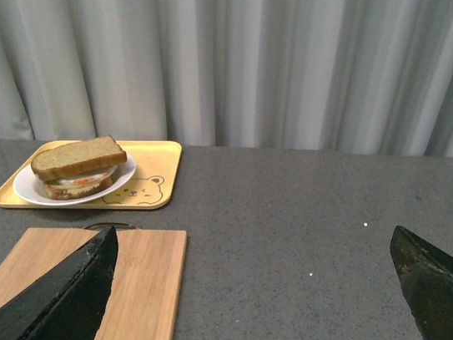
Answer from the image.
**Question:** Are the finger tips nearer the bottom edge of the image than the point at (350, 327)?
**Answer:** no

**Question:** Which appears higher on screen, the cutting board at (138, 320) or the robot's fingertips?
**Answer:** the robot's fingertips

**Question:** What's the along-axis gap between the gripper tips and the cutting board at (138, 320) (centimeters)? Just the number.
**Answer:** 14.8

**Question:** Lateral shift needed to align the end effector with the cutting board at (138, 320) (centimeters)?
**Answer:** left: 9.7

